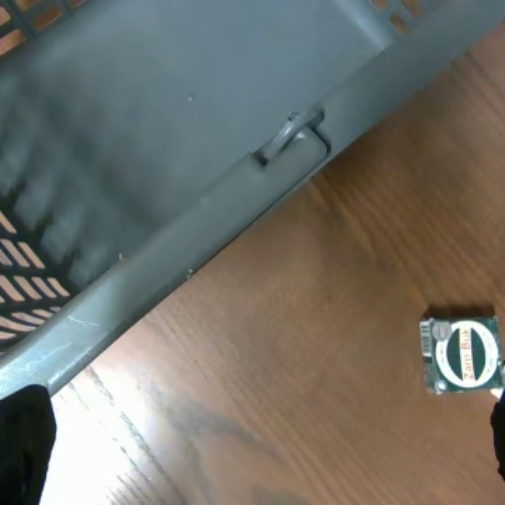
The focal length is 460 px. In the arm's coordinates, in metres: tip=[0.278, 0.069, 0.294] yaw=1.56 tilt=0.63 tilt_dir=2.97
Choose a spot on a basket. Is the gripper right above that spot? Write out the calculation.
Basket: at (169, 155)
Spot straight below the gripper: (225, 352)
Gap right in the image: about -0.052 m
Gap up in the image: about 0.159 m
Image right, in the arm's axes = (cos(yaw), sin(yaw)) = (cos(1.56), sin(1.56)) = (0.011, 1.000)
Image up, in the arm's axes = (-sin(yaw), cos(yaw)) = (-1.000, 0.011)
Move = gap right * image right + gap up * image up = -0.052 * (0.011, 1.000) + 0.159 * (-1.000, 0.011) = (-0.160, -0.050) m
Goal = tip + move = (0.278, 0.069) + (-0.160, -0.050) = (0.118, 0.019) m
Length of the move = sqrt((-0.160)^2 + (-0.050)^2) = 0.168 m
Lined up (within 0.02 m)? 0.168 >= 0.02, so no
